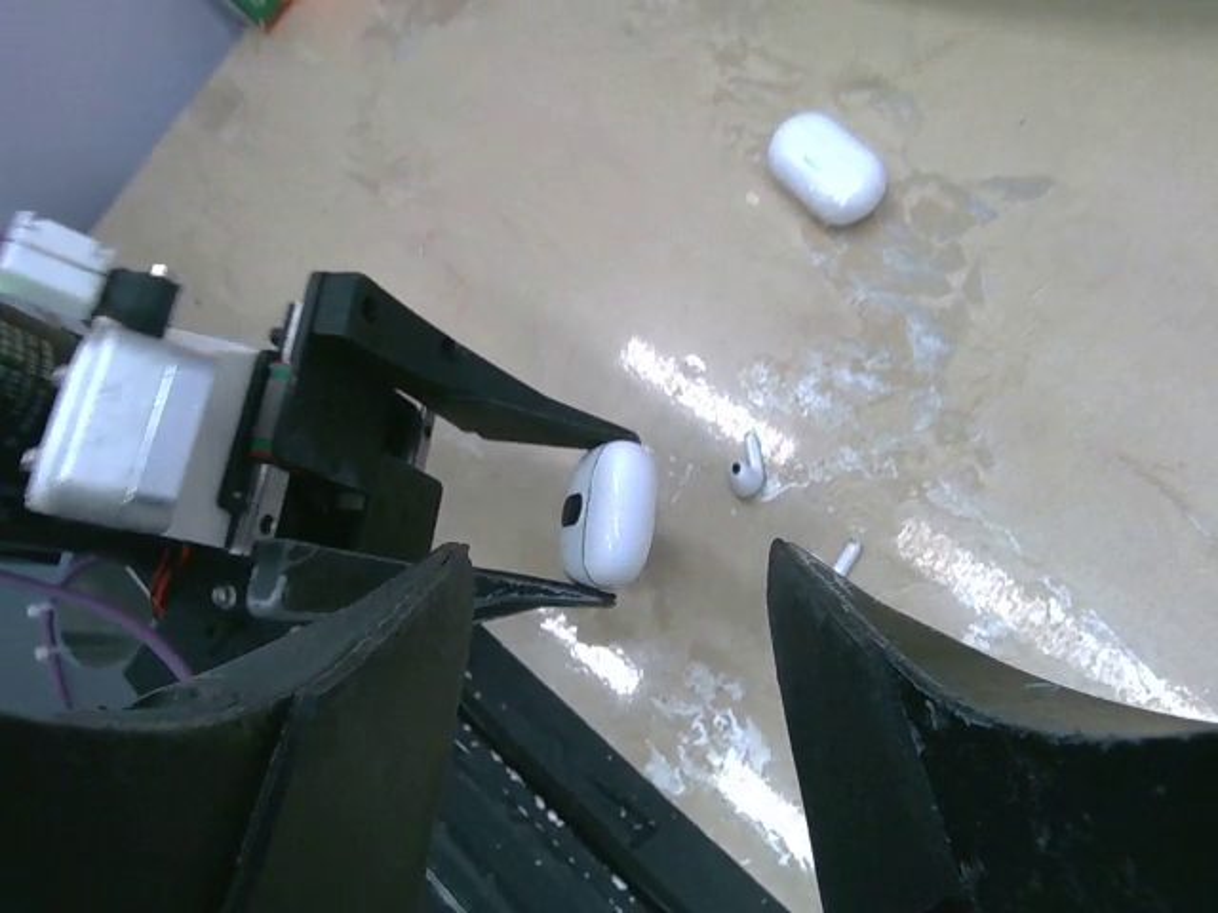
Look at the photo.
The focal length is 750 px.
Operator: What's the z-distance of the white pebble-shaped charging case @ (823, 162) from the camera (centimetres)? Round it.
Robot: approx. 36 cm
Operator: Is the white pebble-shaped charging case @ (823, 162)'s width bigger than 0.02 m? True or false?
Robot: true
